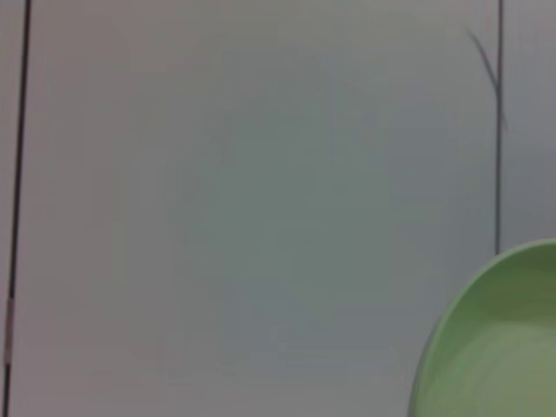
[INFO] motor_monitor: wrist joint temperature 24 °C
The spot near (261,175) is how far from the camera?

About 43.2 cm.

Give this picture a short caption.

Green rounded dish on a pale panelled surface

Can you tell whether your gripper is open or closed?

No, the gripper isn't visible.

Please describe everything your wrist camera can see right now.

Most of the view is a plain, pale grey surface with a thin dark line running down near each side. A curved, light green object that looks like a bowl or dish is partly in view at the lower right. There is also a short dark curved mark near the upper part of the right-hand line.

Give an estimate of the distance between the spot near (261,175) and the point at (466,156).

Just about 20.0 cm.

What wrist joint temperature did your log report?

The log reported a wrist joint temperature of 24 °C.

